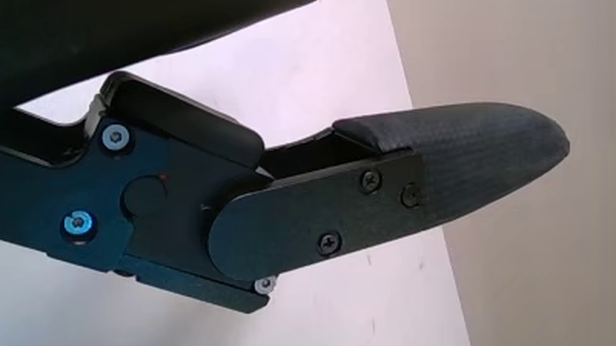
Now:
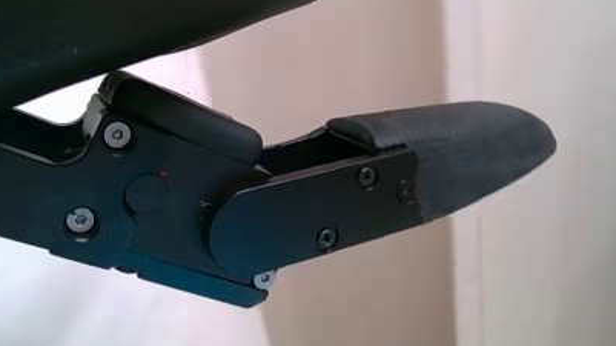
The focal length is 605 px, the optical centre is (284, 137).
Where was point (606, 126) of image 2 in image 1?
out of view
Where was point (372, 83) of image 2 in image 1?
[583, 82]
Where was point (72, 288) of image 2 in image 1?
[293, 308]
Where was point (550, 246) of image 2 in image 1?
out of view
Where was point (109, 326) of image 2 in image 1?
out of view
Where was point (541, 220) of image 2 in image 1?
out of view
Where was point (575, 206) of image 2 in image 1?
out of view
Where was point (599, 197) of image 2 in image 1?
out of view
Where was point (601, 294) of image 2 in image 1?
out of view
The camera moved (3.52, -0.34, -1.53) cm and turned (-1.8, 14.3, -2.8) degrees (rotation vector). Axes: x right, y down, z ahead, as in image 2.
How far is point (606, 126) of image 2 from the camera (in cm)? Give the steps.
Same point in image 1: out of view, so can't triangulate
Estimated depth ~ 45.8 cm
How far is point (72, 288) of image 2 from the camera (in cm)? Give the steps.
Same point in image 1: (293, 308)
Lens distortion: small
Corrected for the turn = (293, 308) rotated by (1.8, -14.3, 2.8) degrees = (132, 289)
Disparity in x = 132 - 72 = 60 px
Pixels from centre = 132 - 284 = -152 px
Depth = (focal length * move right - pixels from centre * move ahead) / disparity = (605 * 3.52 - (-152) * (-1.53)) / 60 = (2129.6 - 232.56) / 60 = 1897.04 / 60 = 31.6 cm
